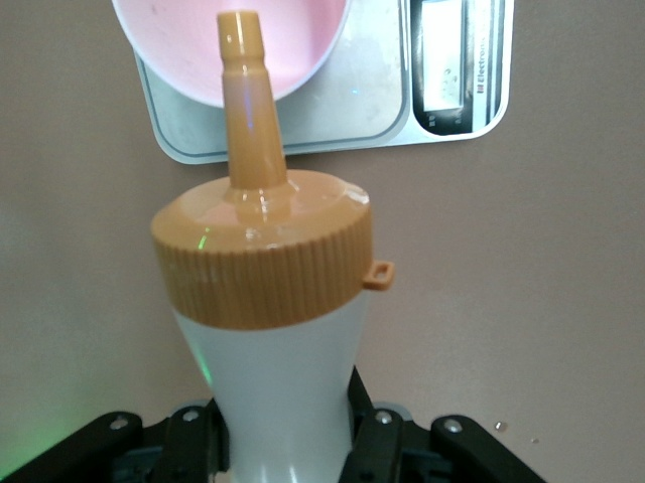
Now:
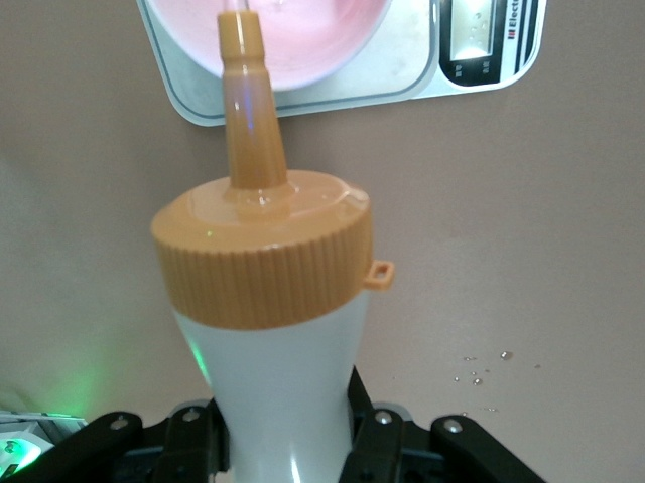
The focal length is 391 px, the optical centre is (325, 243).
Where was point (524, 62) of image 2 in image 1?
[494, 115]
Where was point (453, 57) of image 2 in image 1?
[426, 108]
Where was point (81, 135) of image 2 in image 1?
[72, 174]
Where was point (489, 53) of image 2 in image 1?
[460, 105]
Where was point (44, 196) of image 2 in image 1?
[30, 233]
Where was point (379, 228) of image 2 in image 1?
hidden
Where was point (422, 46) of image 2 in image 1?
[395, 95]
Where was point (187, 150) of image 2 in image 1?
[173, 191]
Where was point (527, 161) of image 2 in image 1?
[506, 212]
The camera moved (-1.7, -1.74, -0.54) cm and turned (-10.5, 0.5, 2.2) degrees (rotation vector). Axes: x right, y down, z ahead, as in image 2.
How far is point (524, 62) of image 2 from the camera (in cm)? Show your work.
Same point in image 1: (494, 115)
Lens distortion: small
With the camera's turn undone = (494, 115) rotated by (10.5, -0.5, -2.2) degrees = (497, 23)
Disparity in y = 23 − 62 = -39 px
Pixels from centre = 23 − 243 = -220 px
Depth = (focal length × move down − pixels from centre × move ahead) / disparity = (391 × (-1.74) − (-220) × (-0.54)) / (-39) = (-680.34 − 118.8) / (-39) = -799.14 / (-39) = 20.5 cm
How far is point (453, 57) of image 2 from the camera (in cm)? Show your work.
Same point in image 1: (426, 108)
Lens distortion: small
With the camera's turn undone = (426, 108) rotated by (10.5, -0.5, -2.2) degrees = (424, 18)
Disparity in y = 18 − 57 = -39 px
Pixels from centre = 18 − 243 = -225 px
Depth = (focal length × move down − pixels from centre × move ahead) / disparity = (391 × (-1.74) − (-225) × (-0.54)) / (-39) = (-680.34 − 121.5) / (-39) = -801.84 / (-39) = 20.6 cm
